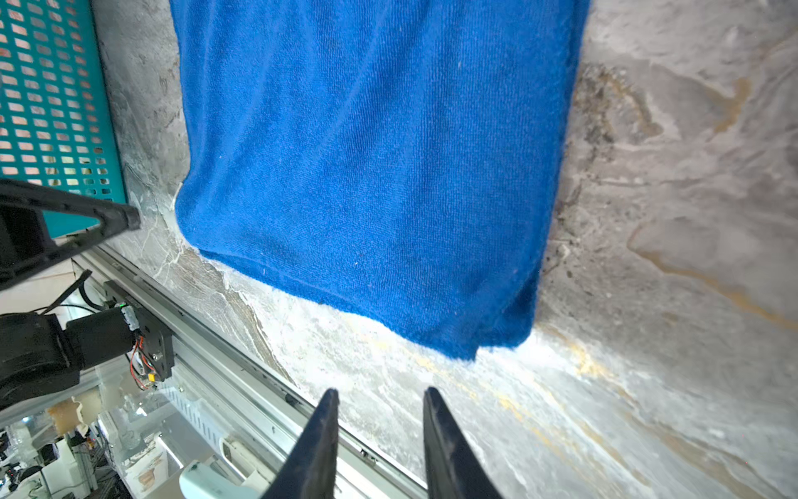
Would the teal basket at (56, 130) have to move rightward in the picture to reach its centre?
yes
After a quarter turn to the left, which edge would the teal basket at (56, 130) be closer to, the bottom or top?
bottom
